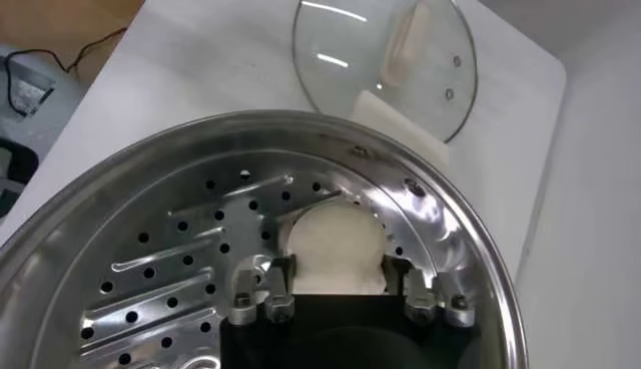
From where this photo was taken, how far away is the bun @ (336, 247)?
22.6 centimetres
From where this photo was taken, how far away is point (20, 199)?
31.8 centimetres
Which is the far one, point (609, 144) or point (357, 186)?
point (609, 144)
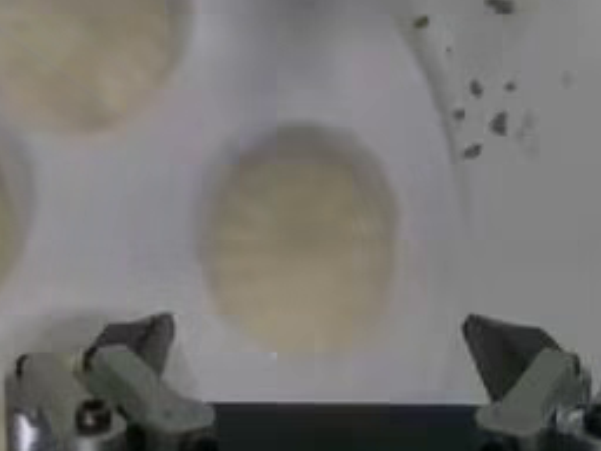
From where this photo was taken, how far away is point (545, 177)?
36.5 centimetres
From where this photo was taken, how far away is point (343, 278)?
34.0 centimetres
